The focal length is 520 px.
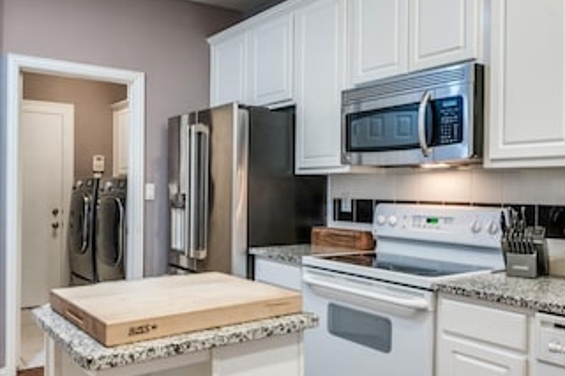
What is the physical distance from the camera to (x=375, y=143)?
2759 mm

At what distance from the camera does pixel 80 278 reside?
492cm

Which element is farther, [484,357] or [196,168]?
[196,168]

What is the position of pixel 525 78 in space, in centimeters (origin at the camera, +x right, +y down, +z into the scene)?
(95, -43, 226)

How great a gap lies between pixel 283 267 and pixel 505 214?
43.8 inches

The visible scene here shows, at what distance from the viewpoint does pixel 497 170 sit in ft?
8.71

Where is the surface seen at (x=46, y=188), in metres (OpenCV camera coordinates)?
(-2.36, 0.00, 4.96)

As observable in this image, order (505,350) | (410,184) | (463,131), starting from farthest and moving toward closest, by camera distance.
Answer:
(410,184), (463,131), (505,350)

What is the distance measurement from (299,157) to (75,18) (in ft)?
5.82

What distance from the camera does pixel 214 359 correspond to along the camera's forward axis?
1258 mm

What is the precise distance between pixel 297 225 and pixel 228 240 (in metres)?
0.49

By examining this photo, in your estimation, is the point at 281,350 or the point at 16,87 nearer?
the point at 281,350

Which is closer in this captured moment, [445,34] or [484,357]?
[484,357]

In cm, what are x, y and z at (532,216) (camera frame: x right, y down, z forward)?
(110, 13, 253)

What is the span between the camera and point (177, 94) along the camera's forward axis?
3903 millimetres

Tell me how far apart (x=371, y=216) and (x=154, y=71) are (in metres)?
1.87

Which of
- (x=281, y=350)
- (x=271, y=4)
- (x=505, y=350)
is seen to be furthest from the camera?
(x=271, y=4)

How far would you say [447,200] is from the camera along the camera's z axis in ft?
9.35

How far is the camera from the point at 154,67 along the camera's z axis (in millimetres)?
3789

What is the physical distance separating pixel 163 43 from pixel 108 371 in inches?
125

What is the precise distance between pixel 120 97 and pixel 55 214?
140 cm

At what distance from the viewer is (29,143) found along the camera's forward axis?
4810 millimetres

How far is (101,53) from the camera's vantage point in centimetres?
353
